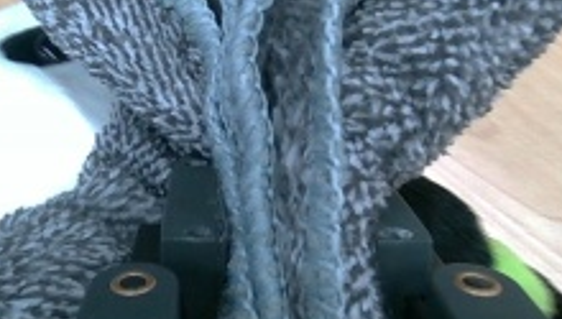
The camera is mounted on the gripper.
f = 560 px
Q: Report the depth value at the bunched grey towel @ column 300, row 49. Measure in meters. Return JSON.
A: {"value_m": 0.082}
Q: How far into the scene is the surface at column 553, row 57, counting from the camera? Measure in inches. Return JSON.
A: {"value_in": 8.9}
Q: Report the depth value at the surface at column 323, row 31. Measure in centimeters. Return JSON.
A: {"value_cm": 8.1}
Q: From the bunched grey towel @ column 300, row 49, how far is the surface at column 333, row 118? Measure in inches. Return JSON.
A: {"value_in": 0.5}
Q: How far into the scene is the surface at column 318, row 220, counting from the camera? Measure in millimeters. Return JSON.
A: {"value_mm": 75}
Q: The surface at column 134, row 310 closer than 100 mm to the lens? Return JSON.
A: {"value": true}
